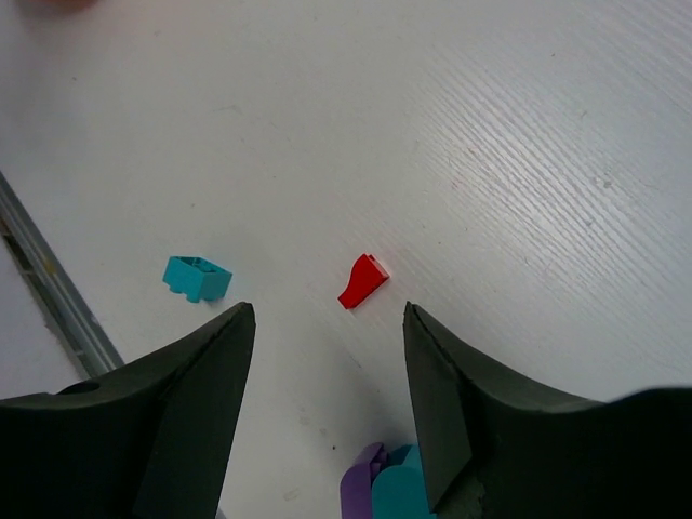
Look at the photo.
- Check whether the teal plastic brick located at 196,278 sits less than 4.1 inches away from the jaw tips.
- no
